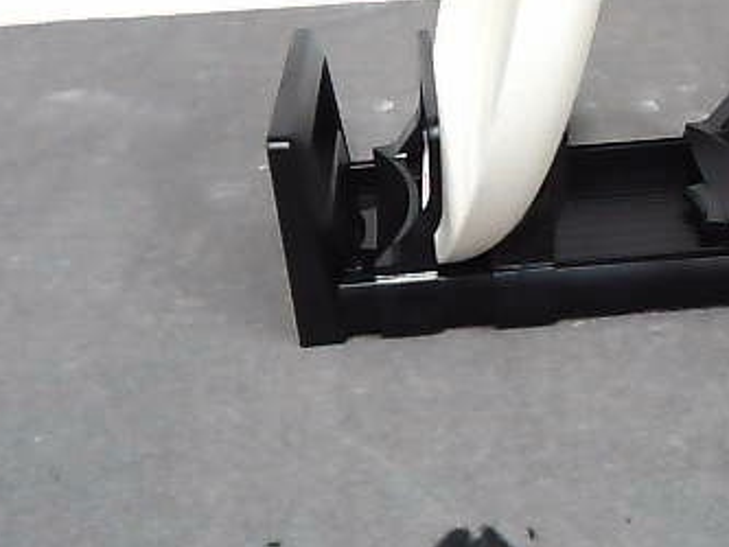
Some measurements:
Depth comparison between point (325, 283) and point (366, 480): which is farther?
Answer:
point (325, 283)
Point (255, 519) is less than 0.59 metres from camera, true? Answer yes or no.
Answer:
yes
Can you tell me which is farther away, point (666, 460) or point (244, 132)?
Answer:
point (244, 132)
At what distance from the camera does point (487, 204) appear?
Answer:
0.31 metres
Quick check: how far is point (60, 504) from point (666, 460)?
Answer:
0.18 metres
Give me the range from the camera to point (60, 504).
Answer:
0.30 metres
